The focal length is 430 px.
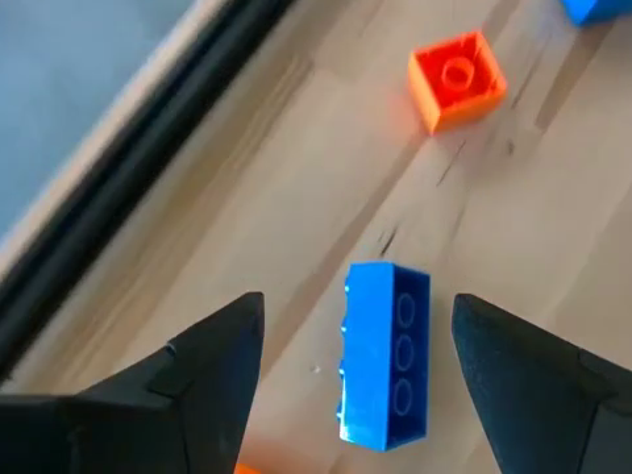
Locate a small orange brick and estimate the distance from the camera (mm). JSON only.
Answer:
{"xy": [457, 79], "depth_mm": 183}

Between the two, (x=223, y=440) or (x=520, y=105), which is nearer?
(x=223, y=440)

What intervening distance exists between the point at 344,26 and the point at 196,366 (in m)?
0.20

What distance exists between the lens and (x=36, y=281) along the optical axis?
7.34 inches

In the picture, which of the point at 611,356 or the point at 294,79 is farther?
the point at 294,79

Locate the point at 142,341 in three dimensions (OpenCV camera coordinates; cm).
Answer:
(-7.7, 4.7, 19.1)

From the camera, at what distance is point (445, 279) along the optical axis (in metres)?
0.18

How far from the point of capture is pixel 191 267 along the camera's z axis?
0.642ft

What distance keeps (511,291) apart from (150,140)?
173 mm

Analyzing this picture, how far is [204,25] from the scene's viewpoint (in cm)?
20.5

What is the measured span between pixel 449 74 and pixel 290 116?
7.5cm

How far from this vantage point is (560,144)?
0.632ft

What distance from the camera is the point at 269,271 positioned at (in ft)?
0.63

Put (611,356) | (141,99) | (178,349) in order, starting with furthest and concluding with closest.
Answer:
1. (141,99)
2. (611,356)
3. (178,349)

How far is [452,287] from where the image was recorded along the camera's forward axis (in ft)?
0.60

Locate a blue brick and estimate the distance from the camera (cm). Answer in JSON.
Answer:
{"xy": [385, 352], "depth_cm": 14.8}

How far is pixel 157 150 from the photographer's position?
0.20 metres

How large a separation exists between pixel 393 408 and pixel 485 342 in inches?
2.88

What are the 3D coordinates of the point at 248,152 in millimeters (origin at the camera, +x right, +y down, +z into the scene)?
(-32, -40, 205)
